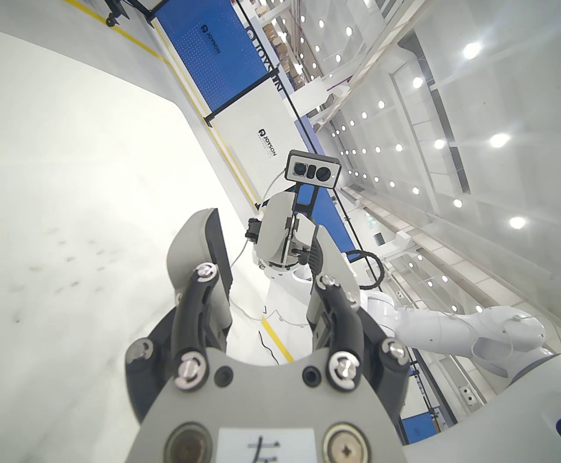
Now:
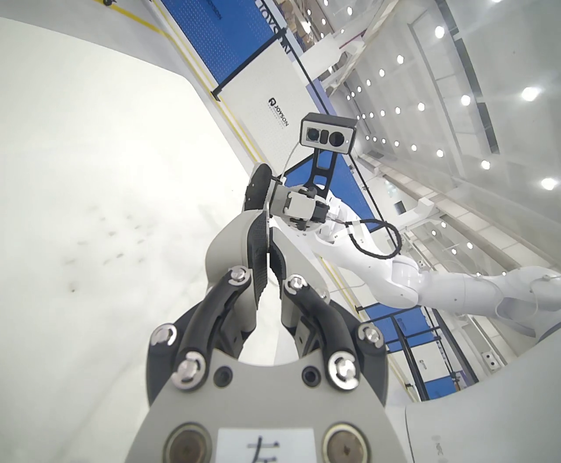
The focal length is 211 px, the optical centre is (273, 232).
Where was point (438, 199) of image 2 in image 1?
[414, 233]
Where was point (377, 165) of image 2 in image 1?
[358, 197]
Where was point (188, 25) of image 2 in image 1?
[187, 54]
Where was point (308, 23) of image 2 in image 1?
[300, 66]
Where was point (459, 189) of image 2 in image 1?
[434, 224]
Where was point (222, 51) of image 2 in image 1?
[218, 82]
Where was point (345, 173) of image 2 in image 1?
[327, 204]
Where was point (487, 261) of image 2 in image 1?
[461, 295]
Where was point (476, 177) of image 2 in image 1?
[449, 214]
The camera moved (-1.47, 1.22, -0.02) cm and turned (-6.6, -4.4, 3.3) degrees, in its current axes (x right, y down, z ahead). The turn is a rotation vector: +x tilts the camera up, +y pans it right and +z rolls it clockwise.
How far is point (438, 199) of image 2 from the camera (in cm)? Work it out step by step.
Match in image 1: (414, 233)
Lens distortion: too large to triangulate
Estimated depth ~ 517.3 cm
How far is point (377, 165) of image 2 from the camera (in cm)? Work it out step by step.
Match in image 1: (358, 197)
Lens distortion: small
Without the rotation = (358, 197) rotated by (6.6, 4.4, -3.3) degrees = (377, 164)
Parallax in y = 164 - 165 = -1 px, too small to triangulate
Estimated depth ~ 652.4 cm
